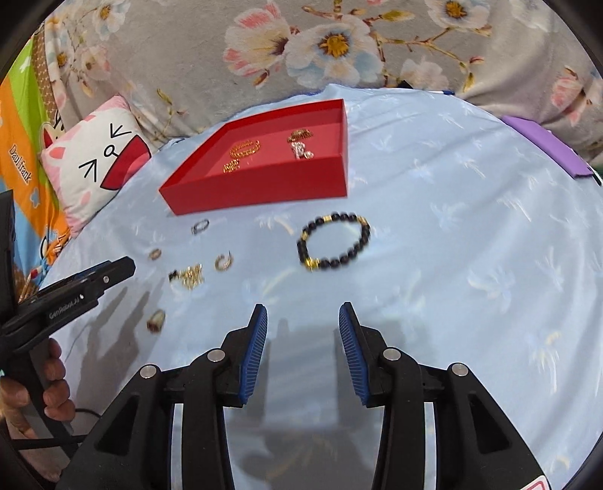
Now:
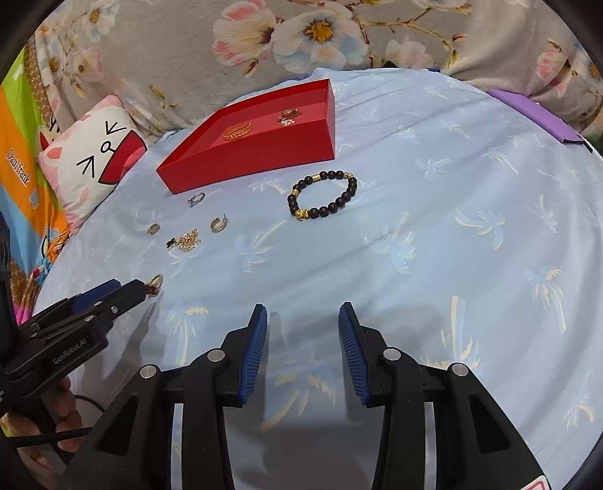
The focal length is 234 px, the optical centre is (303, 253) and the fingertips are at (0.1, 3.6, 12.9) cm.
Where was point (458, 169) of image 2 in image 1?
[472, 217]
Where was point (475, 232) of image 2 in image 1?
[484, 296]
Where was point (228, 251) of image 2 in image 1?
[233, 296]
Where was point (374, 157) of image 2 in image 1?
[388, 199]
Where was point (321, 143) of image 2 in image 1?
[334, 180]
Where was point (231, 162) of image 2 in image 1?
[238, 190]
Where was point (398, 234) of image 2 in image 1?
[409, 297]
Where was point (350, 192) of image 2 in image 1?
[363, 242]
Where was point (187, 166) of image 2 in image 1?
[192, 189]
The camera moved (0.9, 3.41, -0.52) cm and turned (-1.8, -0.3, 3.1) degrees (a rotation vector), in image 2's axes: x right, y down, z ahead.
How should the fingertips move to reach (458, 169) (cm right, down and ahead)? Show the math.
In image 1: (472, 217)
Lens distortion: too large to triangulate
Estimated depth ≈ 18.3 cm
Right of the camera ≈ 15.3 cm
Down from the camera ≈ -8.4 cm
Offset = (right, down, depth) − fingertips = (15.3, -8.4, 18.3) − (0.1, 3.6, 12.9) = (15.2, -12.0, 5.4) cm
If I closed now, would that point be between the fingertips? no
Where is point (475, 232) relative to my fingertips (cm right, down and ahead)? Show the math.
In image 1: (484, 296)
Lens distortion: too large to triangulate
Estimated depth ≈ 13.6 cm
Right of the camera ≈ 12.5 cm
Down from the camera ≈ -1.5 cm
Offset = (right, down, depth) − fingertips = (12.5, -1.5, 13.6) − (0.1, 3.6, 12.9) = (12.4, -5.1, 0.7) cm
If I closed now, would that point be between the fingertips? no
